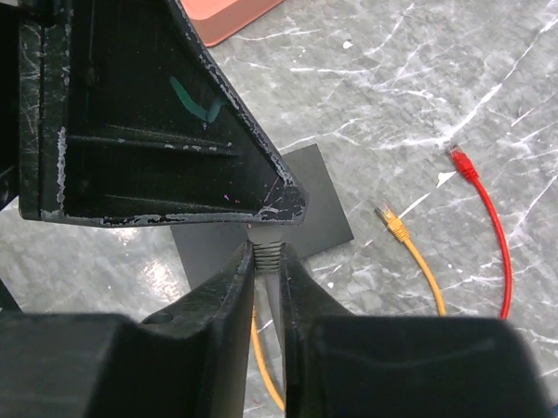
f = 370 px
* **depth to the spot at (455, 89):** 39.1 cm
* **range delta the spot at (161, 286) minus the spot at (272, 204):** 23.0 cm
* **more distant: the spot at (547, 9) or the spot at (69, 150):** the spot at (547, 9)
* **measured depth of the spot at (136, 219):** 11.0 cm
* **the spot at (432, 137) depth:** 38.3 cm
